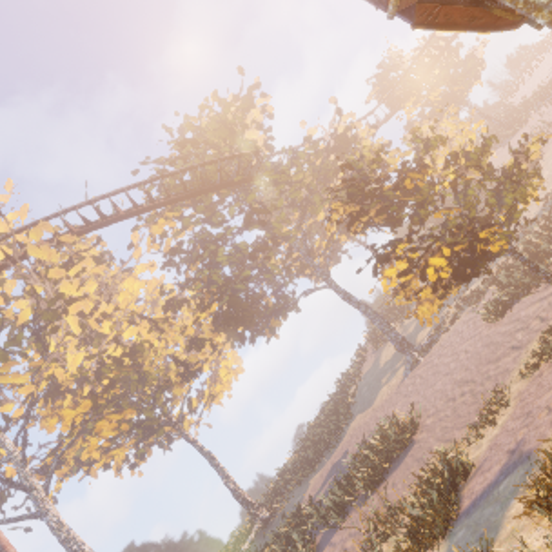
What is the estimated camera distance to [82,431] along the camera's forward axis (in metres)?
35.7

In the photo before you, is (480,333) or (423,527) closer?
(423,527)

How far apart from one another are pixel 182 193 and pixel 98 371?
1239cm

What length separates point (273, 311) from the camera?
123 ft

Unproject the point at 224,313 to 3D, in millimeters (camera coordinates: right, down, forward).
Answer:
(-3175, 2164, 34637)

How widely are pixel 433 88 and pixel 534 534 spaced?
43796 mm

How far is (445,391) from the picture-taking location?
2197 cm

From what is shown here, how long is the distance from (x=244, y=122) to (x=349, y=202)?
789 inches

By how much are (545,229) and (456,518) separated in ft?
51.2

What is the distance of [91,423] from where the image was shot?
35295mm

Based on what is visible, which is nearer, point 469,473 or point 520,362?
point 469,473

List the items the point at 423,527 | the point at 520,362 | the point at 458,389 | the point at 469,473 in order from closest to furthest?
the point at 423,527
the point at 469,473
the point at 520,362
the point at 458,389

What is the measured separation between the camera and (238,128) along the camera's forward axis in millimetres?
34095

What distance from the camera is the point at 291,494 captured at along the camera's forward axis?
37.1 m

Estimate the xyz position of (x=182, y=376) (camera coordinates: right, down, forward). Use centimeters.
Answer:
(-600, 630, 3668)

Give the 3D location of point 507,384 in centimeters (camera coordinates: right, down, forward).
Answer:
(693, 323, 1793)

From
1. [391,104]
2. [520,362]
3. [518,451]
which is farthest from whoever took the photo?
[391,104]

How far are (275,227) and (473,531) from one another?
22.3 meters

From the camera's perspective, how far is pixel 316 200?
110ft

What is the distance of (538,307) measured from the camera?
774 inches

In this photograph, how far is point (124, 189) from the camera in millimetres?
28416

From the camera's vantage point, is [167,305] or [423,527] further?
[167,305]

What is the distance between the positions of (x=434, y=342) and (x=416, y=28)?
1163 inches
